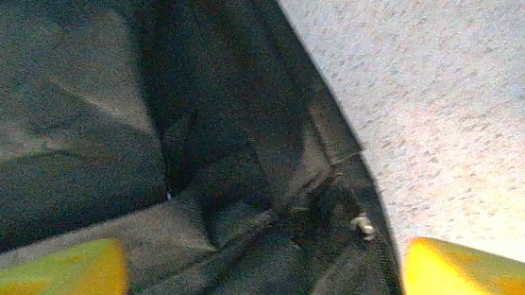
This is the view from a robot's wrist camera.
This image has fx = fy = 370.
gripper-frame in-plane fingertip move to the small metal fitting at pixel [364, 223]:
Right by 5.4 cm; down by 6.5 cm.
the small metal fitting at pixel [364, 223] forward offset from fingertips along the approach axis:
8.5 cm.
